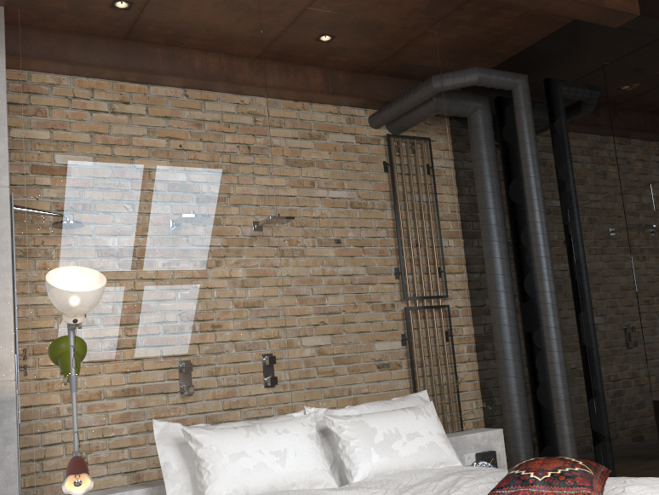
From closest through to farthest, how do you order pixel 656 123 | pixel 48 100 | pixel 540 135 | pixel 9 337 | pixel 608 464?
pixel 48 100 < pixel 9 337 < pixel 656 123 < pixel 608 464 < pixel 540 135

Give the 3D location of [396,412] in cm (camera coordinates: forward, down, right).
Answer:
(421, 93, 38)

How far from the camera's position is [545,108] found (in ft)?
19.0

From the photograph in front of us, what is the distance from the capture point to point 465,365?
512 cm

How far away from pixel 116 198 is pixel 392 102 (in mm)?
2044

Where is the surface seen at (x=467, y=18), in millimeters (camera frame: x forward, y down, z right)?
(5377, -1636, 989)

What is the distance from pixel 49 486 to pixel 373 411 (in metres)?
1.73

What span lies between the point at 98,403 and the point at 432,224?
2.47 meters

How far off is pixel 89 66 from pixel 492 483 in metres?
3.05

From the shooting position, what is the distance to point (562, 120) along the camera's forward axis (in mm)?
5639

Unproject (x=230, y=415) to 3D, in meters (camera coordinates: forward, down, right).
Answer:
(4.27, 0.95, -0.56)

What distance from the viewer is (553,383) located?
17.6 ft

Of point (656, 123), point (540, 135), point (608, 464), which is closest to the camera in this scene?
point (656, 123)

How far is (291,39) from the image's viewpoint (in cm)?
493

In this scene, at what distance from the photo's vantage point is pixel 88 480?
3.40 m

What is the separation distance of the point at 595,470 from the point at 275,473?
1497 millimetres

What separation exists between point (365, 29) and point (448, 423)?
274 cm

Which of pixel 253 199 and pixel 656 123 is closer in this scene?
pixel 253 199

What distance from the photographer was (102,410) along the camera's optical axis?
3.95m

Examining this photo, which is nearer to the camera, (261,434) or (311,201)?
(261,434)

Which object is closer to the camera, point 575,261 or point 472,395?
point 472,395

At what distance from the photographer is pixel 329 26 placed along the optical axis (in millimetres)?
5098

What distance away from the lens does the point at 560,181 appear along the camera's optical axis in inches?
223
